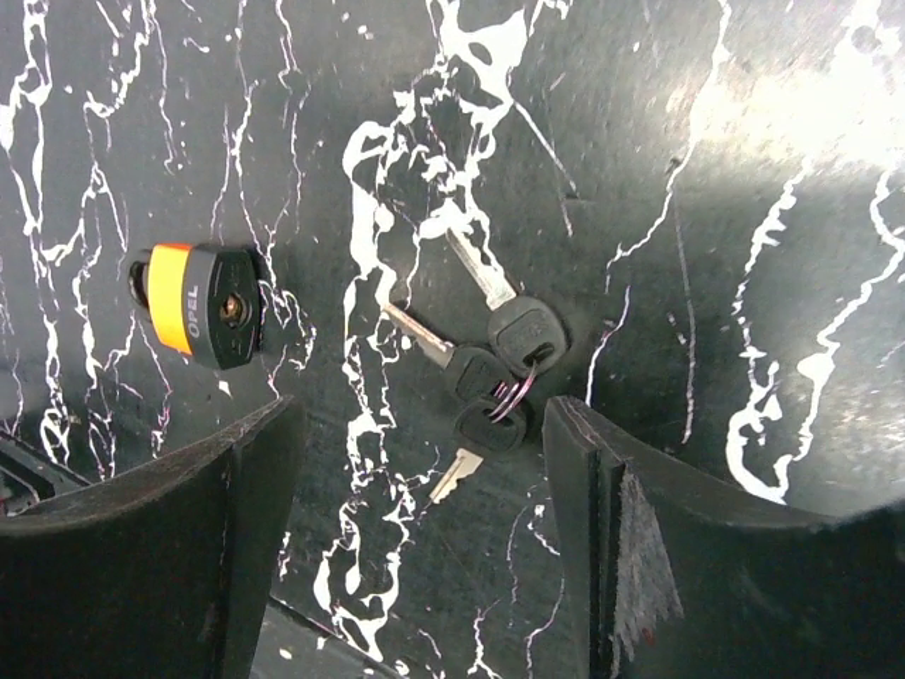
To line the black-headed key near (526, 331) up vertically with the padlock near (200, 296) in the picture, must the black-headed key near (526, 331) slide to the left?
yes
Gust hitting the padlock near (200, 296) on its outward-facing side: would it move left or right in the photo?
right
